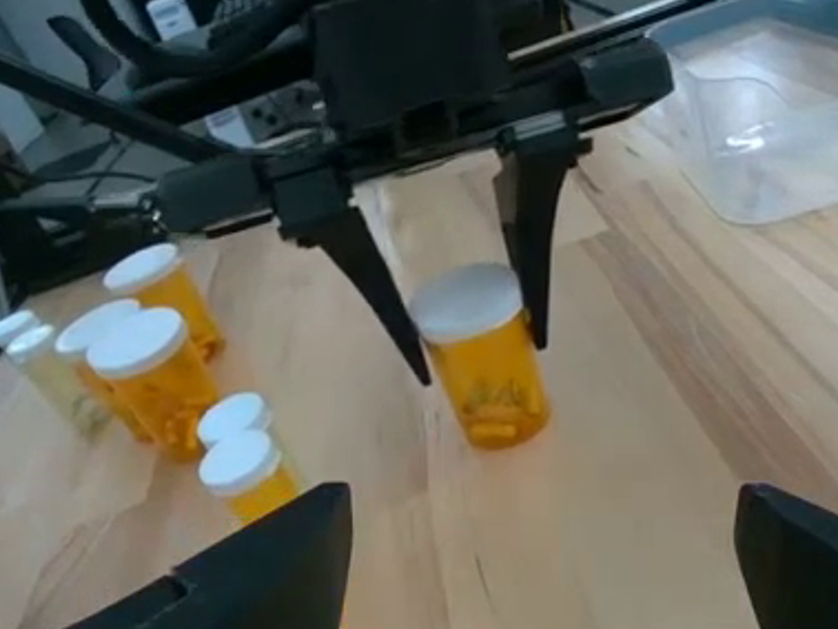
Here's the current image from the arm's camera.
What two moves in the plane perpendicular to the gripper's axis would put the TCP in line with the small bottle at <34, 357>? left by 25.8 cm, then down by 6.7 cm
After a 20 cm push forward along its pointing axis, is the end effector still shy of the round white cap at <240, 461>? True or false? false
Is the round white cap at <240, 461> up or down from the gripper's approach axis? down
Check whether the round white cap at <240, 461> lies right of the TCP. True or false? false
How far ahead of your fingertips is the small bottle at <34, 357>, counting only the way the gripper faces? 27.4 cm
